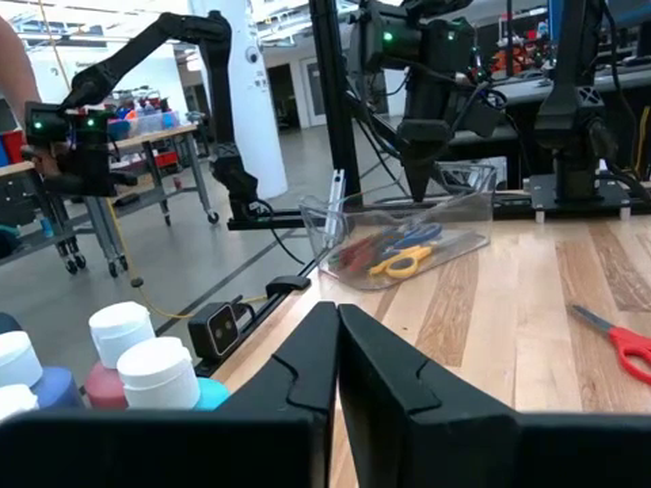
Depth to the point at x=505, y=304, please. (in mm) approx. 491mm
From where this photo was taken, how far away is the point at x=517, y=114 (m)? approx. 1.166m
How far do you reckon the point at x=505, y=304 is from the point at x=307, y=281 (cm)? approx. 25.8cm
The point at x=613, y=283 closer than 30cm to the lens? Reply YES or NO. NO
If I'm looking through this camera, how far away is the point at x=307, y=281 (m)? approx. 0.624m
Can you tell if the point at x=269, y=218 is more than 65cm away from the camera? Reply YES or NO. YES
